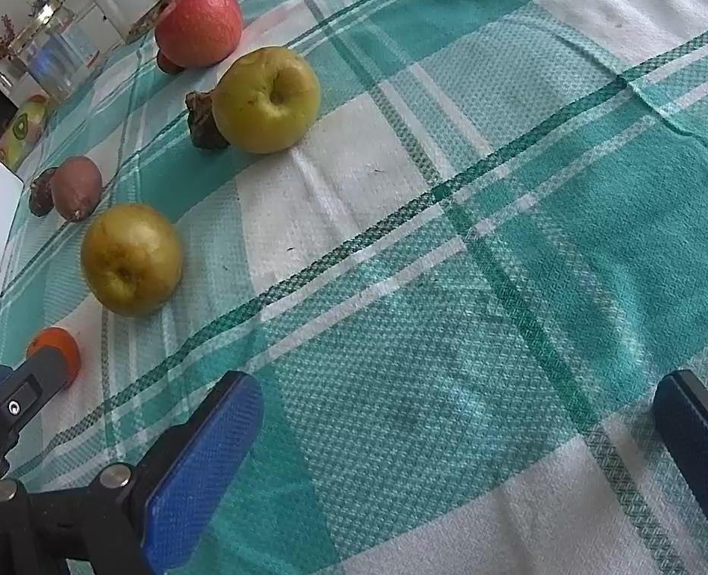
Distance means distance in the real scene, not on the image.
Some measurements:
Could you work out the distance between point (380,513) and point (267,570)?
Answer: My estimate is 4.5 centimeters.
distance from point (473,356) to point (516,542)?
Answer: Looks like 5.4 centimeters.
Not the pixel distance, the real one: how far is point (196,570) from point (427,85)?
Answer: I get 21.6 centimeters.
